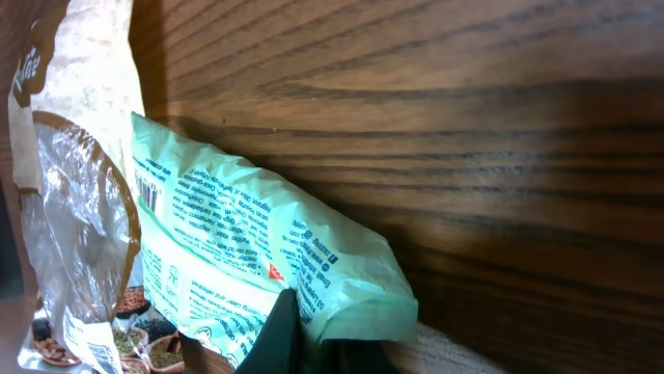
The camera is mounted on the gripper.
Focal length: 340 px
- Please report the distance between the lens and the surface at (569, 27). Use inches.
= 2.6
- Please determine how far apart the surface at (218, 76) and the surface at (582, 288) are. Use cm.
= 12.8
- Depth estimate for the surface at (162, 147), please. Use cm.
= 12.4
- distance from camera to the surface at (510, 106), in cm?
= 7.4
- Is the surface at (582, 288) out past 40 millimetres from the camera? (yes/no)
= Yes.
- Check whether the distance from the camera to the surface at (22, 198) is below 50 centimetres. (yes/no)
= Yes.
